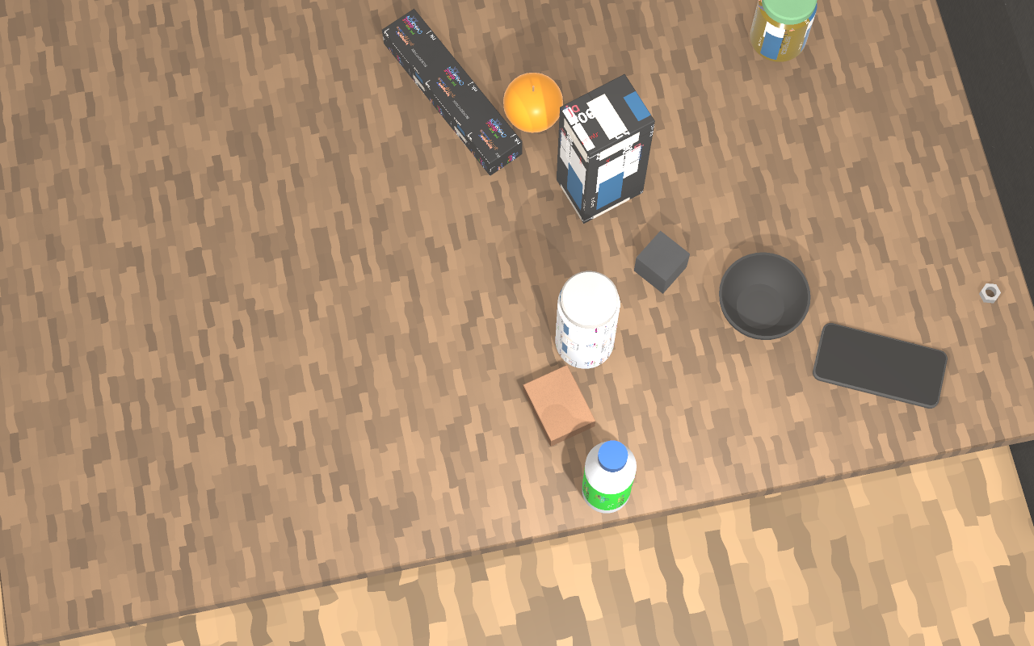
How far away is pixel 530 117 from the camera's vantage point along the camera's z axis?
203.3 centimetres

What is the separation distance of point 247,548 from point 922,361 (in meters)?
0.77

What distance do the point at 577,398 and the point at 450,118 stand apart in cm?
36.4

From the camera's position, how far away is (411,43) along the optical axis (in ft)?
6.82

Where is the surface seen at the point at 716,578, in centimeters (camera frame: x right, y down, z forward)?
(28.2, 36.1, 253.1)

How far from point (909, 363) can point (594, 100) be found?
0.46 m

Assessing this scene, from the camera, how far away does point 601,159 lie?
74.48 inches

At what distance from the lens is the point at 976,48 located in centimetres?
240.1

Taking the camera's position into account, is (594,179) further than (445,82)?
No

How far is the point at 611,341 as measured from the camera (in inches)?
76.32

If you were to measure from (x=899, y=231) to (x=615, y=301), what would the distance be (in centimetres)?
39.1

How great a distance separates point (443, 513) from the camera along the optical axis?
1.94m

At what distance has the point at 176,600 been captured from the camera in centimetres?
191.1

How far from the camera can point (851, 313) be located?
79.23 inches

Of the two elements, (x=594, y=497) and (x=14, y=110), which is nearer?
(x=594, y=497)

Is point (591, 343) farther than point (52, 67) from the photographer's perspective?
No

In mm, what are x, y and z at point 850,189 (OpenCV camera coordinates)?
(383, -154, 2060)
